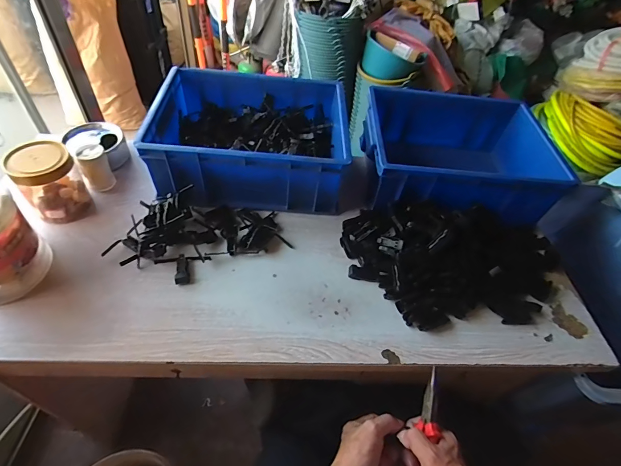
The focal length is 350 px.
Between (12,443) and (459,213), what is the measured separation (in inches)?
49.28

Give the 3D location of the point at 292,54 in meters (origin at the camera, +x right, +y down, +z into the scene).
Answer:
(-0.083, -0.824, 1.616)

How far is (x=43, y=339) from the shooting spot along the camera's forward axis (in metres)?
0.458

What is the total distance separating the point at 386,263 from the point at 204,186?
0.329m

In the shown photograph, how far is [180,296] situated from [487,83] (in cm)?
230.7

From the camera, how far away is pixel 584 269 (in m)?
0.907

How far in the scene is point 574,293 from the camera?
58.9cm

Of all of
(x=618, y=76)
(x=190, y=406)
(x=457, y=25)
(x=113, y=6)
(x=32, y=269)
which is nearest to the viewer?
(x=32, y=269)

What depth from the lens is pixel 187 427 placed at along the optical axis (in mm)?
1038

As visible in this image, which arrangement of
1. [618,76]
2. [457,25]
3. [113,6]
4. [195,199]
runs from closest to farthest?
[195,199]
[618,76]
[113,6]
[457,25]

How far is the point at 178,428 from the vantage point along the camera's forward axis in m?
1.033

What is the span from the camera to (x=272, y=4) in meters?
1.650

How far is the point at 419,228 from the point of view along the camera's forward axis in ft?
1.897

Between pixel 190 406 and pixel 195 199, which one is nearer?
pixel 195 199

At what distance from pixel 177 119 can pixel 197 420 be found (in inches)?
34.51

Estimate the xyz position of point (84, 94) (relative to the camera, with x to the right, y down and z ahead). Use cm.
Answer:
(-66.1, -40.6, 102.6)

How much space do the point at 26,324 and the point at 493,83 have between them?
2.485m

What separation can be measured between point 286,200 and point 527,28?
2.200 m

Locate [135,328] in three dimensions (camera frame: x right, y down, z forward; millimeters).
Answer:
(-238, 130, 478)

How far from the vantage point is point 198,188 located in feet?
1.955

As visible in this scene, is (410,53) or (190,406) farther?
(410,53)

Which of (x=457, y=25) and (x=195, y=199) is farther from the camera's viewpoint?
(x=457, y=25)

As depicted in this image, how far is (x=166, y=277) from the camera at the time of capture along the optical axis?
53.5cm
